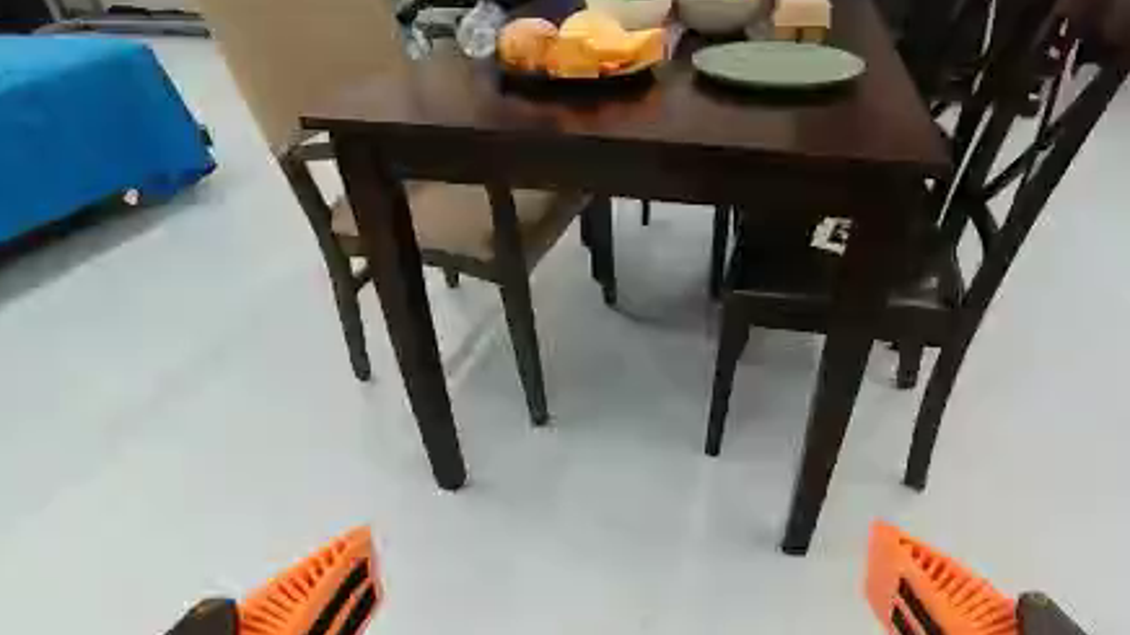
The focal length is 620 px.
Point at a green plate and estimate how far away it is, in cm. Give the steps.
Pixel: (758, 66)
Opposite edges: (695, 66), (864, 66)
Apparent size = 864 - 695 = 169 px
Physical size: about 24.8 cm
Distance = focal length * physical size / apparent size = 620 * 24.8 / 169 = 91.0 cm
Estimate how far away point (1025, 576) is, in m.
1.046
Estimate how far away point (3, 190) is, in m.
1.729
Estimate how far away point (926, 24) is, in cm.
310.1
